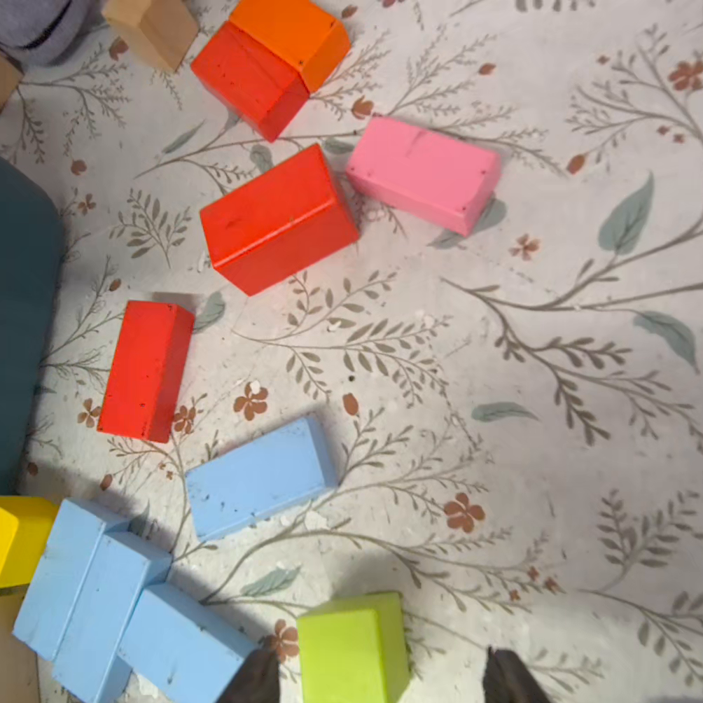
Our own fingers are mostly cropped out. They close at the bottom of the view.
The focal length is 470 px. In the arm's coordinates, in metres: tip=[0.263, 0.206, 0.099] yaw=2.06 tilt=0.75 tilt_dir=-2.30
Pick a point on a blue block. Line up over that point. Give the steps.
Blue block: pixel (277, 470)
Going straight down, the gripper lands at: (456, 613)
Error right in the image ≈ -0.068 m
Error up in the image ≈ 0.049 m
Image right, in the arm's axes = (cos(yaw), sin(yaw)) = (cos(2.06), sin(2.06)) = (-0.470, 0.883)
Image up, in the arm's axes = (-sin(yaw), cos(yaw)) = (-0.883, -0.470)
Move = error right × image right + error up × image up = -0.068 × (-0.470, 0.883) + 0.049 × (-0.883, -0.470) = (-0.011, -0.083) m
New position = tip + move = (0.263, 0.206) + (-0.011, -0.083) = (0.252, 0.123) m
Distance to move = √((-0.011)² + (-0.083)²) = 0.084 m
Lined up before the move (within 0.02 m)? 0.084 ≥ 0.02, so no
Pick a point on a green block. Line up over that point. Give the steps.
Green block: pixel (352, 634)
Going straight down, the gripper lands at: (456, 613)
Error right in the image ≈ -0.029 m
Error up in the image ≈ -0.004 m
Image right, in the arm's axes = (cos(yaw), sin(yaw)) = (cos(2.06), sin(2.06)) = (-0.470, 0.883)
Image up, in the arm's axes = (-sin(yaw), cos(yaw)) = (-0.883, -0.470)
Move = error right × image right + error up × image up = -0.029 × (-0.470, 0.883) + (-0.004) × (-0.883, -0.470) = (0.017, -0.024) m
New position = tip + move = (0.263, 0.206) + (0.017, -0.024) = (0.280, 0.182) m
Distance to move = √(0.017² + (-0.024)²) = 0.029 m
Lined up before the move (within 0.02 m)? 0.029 ≥ 0.02, so no
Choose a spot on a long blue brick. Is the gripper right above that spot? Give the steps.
Long blue brick: pixel (128, 564)
Going straight down, the gripper lands at: (456, 613)
Error right in the image ≈ -0.137 m
Error up in the image ≈ 0.013 m
Image right, in the arm's axes = (cos(yaw), sin(yaw)) = (cos(2.06), sin(2.06)) = (-0.470, 0.883)
Image up, in the arm's axes = (-sin(yaw), cos(yaw)) = (-0.883, -0.470)
Move = error right × image right + error up × image up = -0.137 × (-0.470, 0.883) + 0.013 × (-0.883, -0.470) = (0.053, -0.127) m
New position = tip + move = (0.263, 0.206) + (0.053, -0.127) = (0.316, 0.079) m
Distance to move = √(0.053² + (-0.127)²) = 0.138 m
Lined up (within 0.02 m)? 0.138 ≥ 0.02, so no
